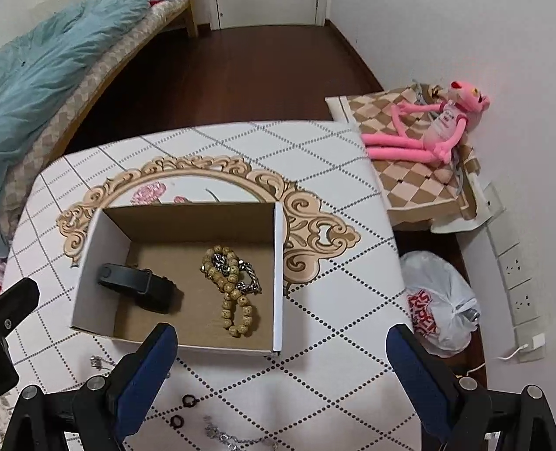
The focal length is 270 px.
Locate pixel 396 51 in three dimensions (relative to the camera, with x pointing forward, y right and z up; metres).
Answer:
(0.889, 0.493, 0.751)

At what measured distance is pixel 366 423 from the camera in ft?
0.613

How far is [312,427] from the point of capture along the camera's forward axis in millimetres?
187

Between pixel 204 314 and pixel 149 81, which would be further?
pixel 149 81

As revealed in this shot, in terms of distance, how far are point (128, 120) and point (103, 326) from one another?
4.082 ft

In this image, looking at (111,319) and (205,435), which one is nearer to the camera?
(205,435)

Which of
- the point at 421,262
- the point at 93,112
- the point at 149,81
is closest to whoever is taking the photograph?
the point at 421,262

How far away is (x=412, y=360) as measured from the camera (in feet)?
0.255

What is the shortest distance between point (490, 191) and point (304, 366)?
25.06 inches

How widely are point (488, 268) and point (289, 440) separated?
0.650m

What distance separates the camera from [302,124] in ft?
1.250

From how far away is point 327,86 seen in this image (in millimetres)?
1238

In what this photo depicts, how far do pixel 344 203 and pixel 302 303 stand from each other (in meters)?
0.128

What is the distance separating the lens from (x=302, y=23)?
1790mm

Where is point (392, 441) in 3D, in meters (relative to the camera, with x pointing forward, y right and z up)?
(0.173, 0.107, -0.198)

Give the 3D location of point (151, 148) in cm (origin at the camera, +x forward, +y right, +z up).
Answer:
(36.4, -18.9, 12.0)

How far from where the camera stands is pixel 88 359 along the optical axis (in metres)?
0.212

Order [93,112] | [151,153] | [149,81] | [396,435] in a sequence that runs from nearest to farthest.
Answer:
[396,435] < [151,153] < [93,112] < [149,81]

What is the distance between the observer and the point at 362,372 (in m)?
0.212

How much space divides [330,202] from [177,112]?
1.100m

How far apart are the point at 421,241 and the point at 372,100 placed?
461mm

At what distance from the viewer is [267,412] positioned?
195 millimetres
